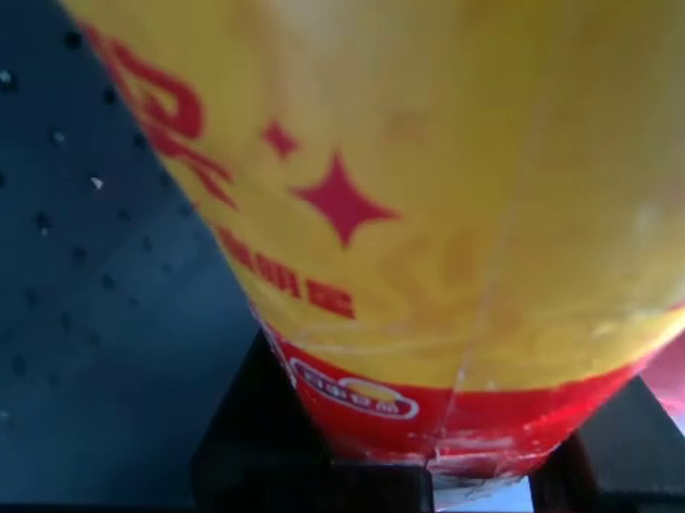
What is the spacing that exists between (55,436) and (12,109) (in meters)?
0.16

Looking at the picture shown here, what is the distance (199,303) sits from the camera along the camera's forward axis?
0.28 metres

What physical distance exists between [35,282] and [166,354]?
0.270 feet

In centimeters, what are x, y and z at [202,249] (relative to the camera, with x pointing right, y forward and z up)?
(-7.7, 27.7, 0.4)

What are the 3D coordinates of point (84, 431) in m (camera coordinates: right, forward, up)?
(-0.130, 0.253, -0.089)

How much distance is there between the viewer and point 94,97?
7.28 inches

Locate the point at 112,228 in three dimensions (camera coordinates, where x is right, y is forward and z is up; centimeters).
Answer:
(-10.2, 22.4, 1.2)

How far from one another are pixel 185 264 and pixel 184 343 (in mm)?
44

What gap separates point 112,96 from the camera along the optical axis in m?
0.19

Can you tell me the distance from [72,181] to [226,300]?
114 mm

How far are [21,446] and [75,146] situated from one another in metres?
0.15

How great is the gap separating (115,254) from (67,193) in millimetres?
42

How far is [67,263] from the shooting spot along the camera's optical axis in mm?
215

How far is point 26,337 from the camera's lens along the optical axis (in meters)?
0.22

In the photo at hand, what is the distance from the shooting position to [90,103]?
18.5cm

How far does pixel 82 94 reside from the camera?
18.1 cm

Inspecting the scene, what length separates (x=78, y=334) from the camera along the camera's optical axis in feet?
0.79

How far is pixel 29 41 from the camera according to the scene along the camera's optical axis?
0.16 metres
